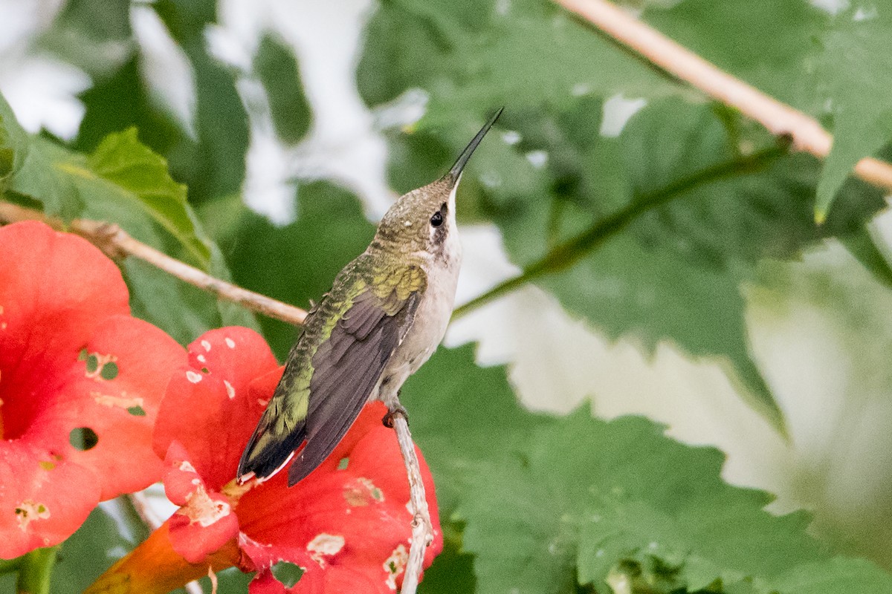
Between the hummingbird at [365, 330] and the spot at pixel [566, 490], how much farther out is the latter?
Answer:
0.103 m
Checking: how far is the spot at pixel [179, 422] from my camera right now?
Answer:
0.243 m
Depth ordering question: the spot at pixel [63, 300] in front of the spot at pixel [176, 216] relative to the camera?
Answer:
Yes
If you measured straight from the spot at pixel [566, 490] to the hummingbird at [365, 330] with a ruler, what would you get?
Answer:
0.122 m
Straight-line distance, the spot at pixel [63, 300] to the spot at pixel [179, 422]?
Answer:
0.034 m
